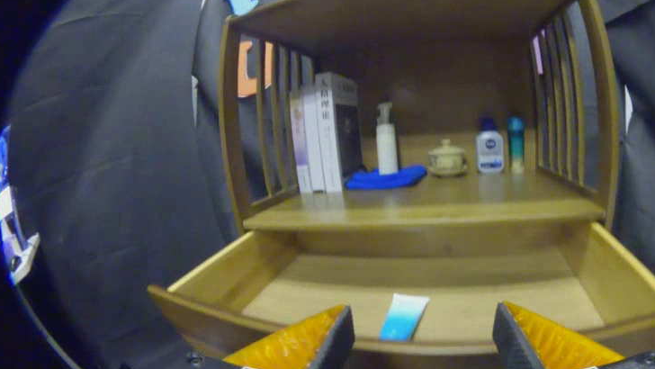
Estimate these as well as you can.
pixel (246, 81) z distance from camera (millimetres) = 1101
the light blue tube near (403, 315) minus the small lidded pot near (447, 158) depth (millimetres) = -251
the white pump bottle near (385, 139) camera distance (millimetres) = 628
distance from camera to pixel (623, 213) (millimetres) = 587
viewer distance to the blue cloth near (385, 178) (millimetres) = 582
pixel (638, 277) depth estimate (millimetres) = 129
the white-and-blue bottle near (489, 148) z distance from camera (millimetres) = 553
